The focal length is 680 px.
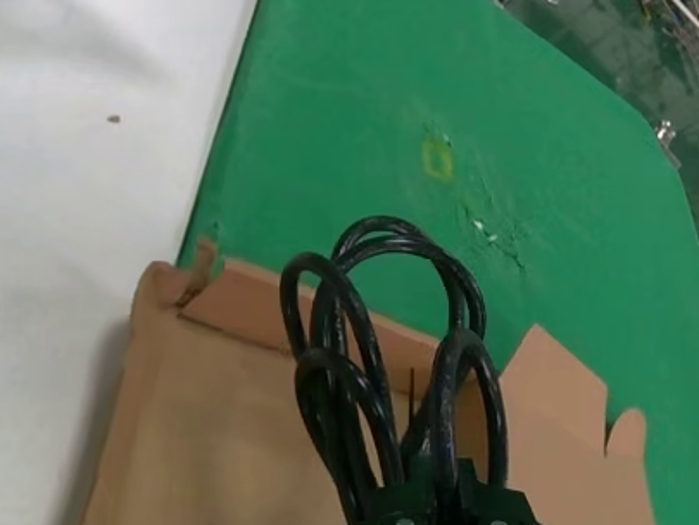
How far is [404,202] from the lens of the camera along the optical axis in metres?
0.497

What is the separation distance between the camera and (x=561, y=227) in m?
0.618

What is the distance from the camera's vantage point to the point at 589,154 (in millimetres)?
722

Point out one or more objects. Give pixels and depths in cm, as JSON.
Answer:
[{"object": "box floor", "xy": [211, 482], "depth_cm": 32.1}]

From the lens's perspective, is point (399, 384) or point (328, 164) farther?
point (328, 164)

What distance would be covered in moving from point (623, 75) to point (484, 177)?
10.583ft

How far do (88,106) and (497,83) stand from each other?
0.421 m

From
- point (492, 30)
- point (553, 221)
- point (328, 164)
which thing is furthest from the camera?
point (492, 30)

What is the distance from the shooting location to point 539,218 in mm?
601

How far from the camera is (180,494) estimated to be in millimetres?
310

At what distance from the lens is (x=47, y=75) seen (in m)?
0.376

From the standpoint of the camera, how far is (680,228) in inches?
30.90

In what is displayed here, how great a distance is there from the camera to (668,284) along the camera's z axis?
2.296 ft

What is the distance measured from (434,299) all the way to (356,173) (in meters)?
0.104

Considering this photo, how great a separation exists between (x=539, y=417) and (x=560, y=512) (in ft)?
0.193

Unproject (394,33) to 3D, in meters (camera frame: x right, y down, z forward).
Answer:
(0.040, -0.203, 0.591)

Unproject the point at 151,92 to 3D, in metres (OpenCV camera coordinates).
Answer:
(-0.119, -0.103, 0.411)

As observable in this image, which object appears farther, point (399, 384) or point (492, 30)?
point (492, 30)
